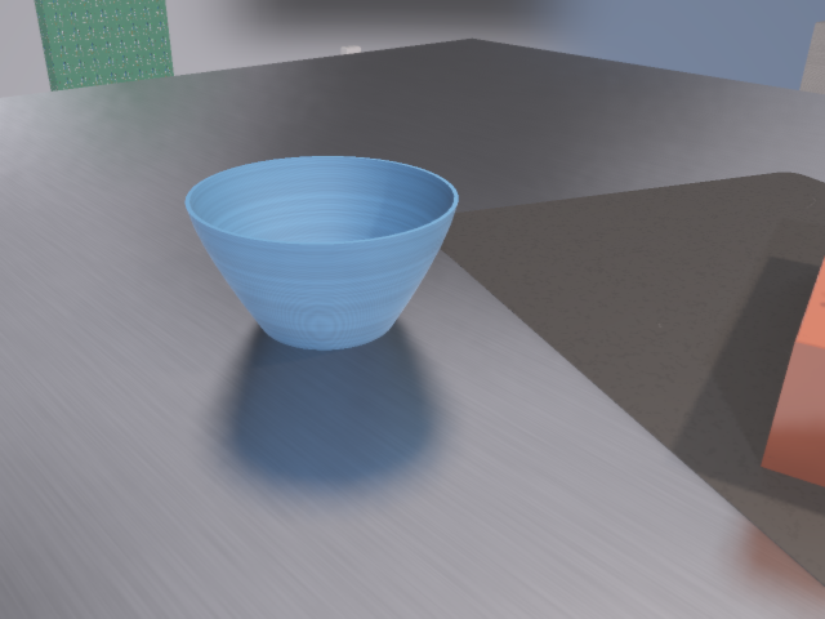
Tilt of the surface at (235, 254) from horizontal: 72°
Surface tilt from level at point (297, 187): 70°
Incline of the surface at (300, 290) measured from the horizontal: 67°
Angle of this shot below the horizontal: 27°
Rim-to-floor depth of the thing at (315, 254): 5.7 centimeters
